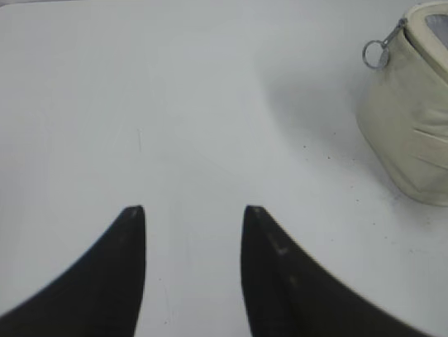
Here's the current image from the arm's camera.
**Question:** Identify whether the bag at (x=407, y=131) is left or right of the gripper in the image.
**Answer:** right

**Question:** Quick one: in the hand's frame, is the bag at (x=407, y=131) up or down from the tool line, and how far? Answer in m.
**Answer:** down by 0.070 m

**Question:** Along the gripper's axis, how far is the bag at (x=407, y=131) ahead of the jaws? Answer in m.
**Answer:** ~0.268 m

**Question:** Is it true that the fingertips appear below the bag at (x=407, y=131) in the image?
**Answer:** yes

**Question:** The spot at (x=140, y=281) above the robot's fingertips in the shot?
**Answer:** no

